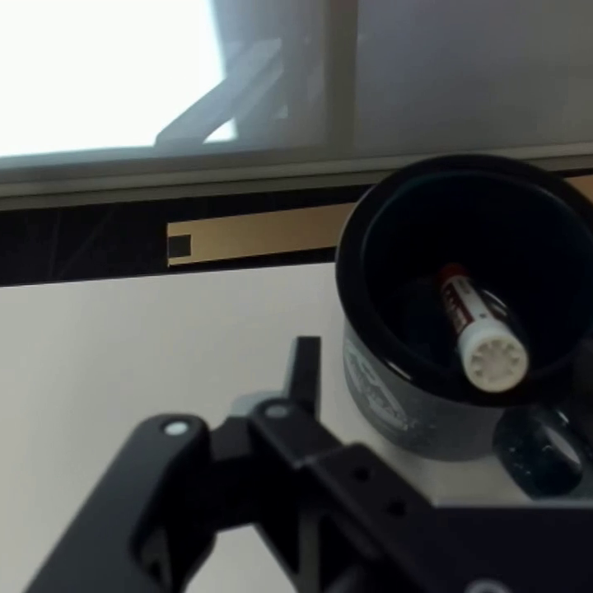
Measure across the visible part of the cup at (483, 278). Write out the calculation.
Actual span: about 12.7 cm
Endpoints: (376, 429), (557, 176)
Span in pixels = sqrt((557 - 376)^2 + (429 - 176)^2) = 311 px
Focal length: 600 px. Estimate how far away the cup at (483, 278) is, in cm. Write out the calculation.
Distance = focal length * actual span / span in pixels = 600 * 12.7 / 311 = 24.5 cm
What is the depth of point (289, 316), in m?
0.302
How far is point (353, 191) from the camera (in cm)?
131.4
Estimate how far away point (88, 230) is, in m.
1.244
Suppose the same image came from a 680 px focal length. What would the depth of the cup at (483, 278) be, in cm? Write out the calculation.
Distance = focal length * actual span / span in pixels = 680 * 12.7 / 311 = 27.8 cm
